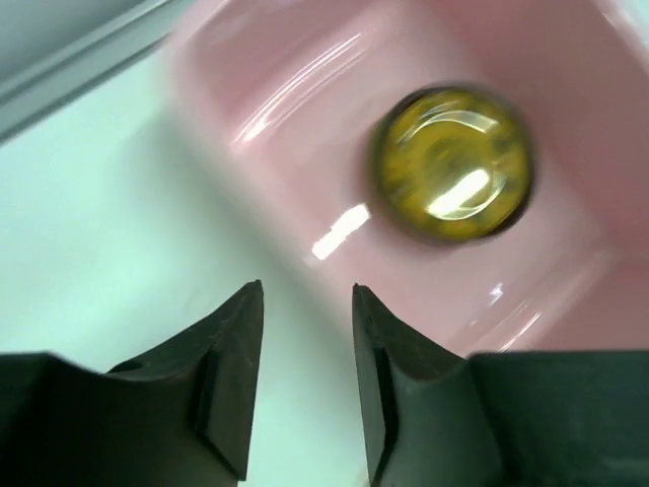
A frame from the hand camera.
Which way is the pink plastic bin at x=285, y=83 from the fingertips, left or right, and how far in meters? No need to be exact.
left: 0.03 m
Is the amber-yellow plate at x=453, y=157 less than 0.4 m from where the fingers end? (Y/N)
Y
